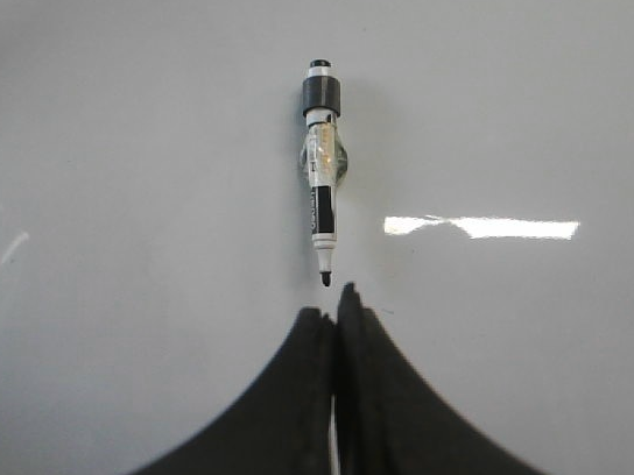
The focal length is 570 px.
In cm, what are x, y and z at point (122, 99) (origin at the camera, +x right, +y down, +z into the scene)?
(-12.6, -9.0, 37.7)

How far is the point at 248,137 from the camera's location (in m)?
0.368

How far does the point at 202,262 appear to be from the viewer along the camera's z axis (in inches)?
14.31

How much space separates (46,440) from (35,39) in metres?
0.257

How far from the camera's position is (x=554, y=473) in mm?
344

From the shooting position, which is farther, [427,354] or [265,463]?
[427,354]

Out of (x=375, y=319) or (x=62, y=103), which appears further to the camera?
(x=62, y=103)

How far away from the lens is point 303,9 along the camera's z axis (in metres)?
0.374

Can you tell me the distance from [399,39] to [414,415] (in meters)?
0.330

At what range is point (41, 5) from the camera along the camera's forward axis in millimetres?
387

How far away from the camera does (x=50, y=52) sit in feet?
1.258

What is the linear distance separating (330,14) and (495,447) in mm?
348

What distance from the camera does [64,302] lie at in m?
0.368

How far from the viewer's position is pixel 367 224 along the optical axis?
35.9 centimetres

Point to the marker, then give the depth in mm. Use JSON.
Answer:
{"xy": [323, 186], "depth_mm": 334}

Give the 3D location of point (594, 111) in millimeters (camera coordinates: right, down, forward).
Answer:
(176, -80, 356)

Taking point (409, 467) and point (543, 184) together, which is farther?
point (543, 184)
